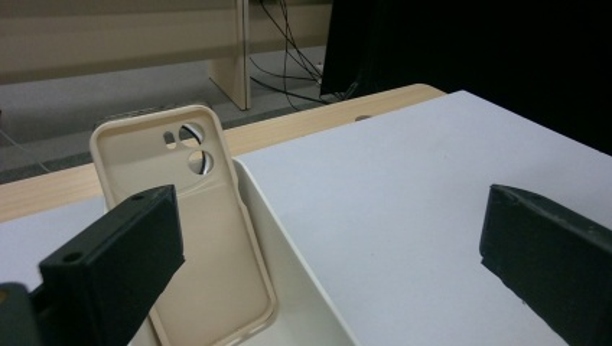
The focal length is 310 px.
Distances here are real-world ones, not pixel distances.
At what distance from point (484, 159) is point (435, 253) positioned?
0.212m

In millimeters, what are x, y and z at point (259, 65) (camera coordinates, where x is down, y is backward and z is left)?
(-742, -2161, 314)

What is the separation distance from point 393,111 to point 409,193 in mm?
205

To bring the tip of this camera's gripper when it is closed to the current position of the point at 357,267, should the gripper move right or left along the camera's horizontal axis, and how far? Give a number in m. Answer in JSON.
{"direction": "right", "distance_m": 0.039}

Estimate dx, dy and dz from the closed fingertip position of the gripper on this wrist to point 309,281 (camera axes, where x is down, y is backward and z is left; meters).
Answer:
(0.055, -0.064, 0.008)

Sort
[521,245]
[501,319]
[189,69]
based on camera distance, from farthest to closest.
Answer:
1. [189,69]
2. [501,319]
3. [521,245]

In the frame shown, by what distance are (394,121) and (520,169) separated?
0.625 ft

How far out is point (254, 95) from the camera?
1.936 m

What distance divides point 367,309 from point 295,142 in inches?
9.82

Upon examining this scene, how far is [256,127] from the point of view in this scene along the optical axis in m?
0.504

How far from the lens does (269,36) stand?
63.23 inches

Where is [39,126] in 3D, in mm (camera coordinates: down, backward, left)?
(-239, -1589, 1359)

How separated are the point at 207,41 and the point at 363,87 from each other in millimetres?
781

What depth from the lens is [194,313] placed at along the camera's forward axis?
8.69 inches

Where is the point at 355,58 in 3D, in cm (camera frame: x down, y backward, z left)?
(-55.2, -150.6, -24.8)

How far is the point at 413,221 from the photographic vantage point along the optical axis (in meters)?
0.348

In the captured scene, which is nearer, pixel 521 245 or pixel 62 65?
pixel 521 245

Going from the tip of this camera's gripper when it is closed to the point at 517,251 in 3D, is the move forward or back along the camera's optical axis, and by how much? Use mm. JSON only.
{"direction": "back", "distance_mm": 33}

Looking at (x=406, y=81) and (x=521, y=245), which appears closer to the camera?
(x=521, y=245)

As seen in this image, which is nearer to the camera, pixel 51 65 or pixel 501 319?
pixel 501 319

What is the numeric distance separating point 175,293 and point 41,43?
4.842ft

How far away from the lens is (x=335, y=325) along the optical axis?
161 mm

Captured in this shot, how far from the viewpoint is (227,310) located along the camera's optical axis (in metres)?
0.230

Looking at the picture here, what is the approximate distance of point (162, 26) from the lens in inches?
53.45

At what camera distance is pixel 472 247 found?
1.068ft

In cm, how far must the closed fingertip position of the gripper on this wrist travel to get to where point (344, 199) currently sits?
25.7

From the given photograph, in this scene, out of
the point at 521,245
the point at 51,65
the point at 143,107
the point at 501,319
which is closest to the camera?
the point at 521,245
